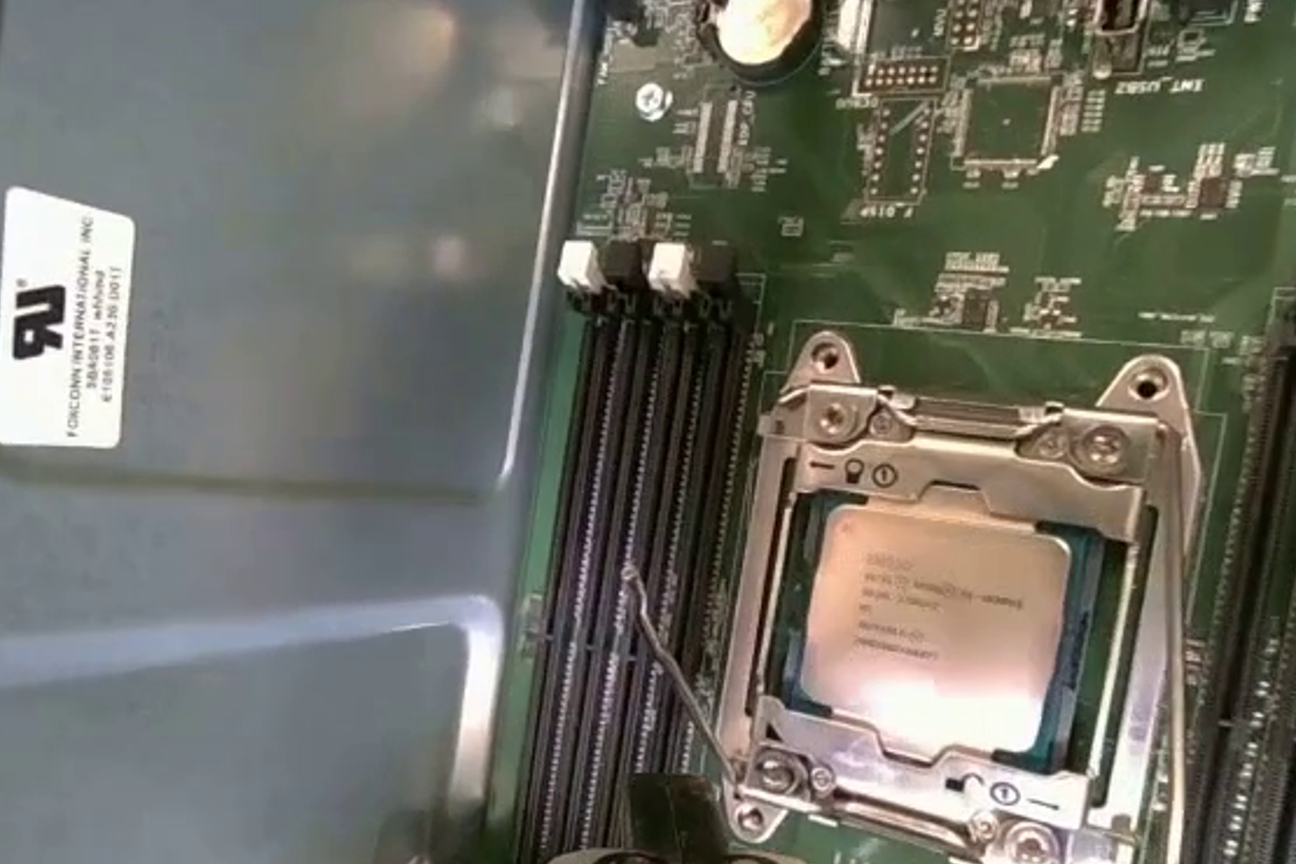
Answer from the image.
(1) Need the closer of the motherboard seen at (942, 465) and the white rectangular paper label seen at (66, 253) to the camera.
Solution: the white rectangular paper label
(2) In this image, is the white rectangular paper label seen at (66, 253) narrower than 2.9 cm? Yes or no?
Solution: yes
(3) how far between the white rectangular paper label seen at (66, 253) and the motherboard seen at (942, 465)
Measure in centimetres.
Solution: 13.8 cm
